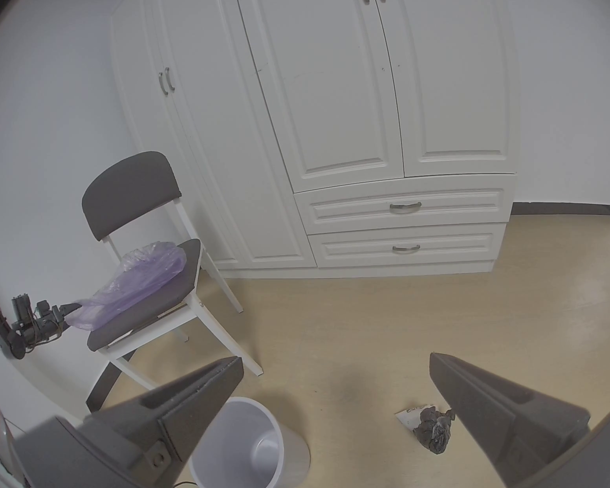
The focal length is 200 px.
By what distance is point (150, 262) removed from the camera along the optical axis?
515 mm

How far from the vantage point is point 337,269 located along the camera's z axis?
3.056ft

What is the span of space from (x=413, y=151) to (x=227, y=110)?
65.0 cm

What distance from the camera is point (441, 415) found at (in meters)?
0.290

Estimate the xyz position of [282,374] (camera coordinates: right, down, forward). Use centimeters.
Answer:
(-9.0, 44.8, 62.8)

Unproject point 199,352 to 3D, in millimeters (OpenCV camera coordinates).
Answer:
(-491, 477, 808)

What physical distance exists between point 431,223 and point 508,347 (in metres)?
0.507

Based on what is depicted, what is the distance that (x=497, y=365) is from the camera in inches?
15.07

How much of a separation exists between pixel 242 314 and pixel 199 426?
973 millimetres

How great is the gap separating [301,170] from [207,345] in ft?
2.783

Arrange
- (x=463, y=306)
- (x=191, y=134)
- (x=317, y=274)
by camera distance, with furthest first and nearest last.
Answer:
(x=317, y=274)
(x=191, y=134)
(x=463, y=306)

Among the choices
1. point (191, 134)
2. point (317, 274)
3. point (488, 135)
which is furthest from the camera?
point (317, 274)

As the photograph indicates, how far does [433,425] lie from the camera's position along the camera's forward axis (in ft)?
0.842

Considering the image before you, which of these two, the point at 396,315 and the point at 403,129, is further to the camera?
the point at 396,315

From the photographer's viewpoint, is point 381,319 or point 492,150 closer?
point 492,150

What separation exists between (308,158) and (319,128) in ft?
0.349

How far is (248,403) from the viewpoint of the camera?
356mm

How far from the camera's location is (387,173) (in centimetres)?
61.1

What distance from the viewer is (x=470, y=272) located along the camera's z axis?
2.299ft

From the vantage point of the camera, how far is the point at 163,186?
0.636 meters

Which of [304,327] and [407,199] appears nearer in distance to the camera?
[407,199]

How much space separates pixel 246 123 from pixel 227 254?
683 mm

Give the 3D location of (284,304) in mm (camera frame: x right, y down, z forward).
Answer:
(-99, 278, 920)
